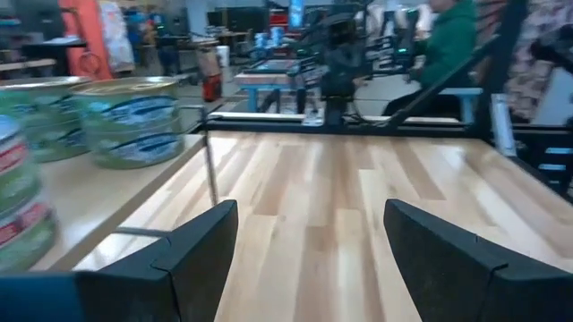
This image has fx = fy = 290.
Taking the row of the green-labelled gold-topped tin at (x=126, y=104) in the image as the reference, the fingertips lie below it.
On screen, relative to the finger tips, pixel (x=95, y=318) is lower.
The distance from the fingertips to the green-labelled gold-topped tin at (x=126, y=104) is 186 millimeters.
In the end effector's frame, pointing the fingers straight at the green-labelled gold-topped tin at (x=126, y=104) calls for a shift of 135 millimeters left and 23 millimeters up.
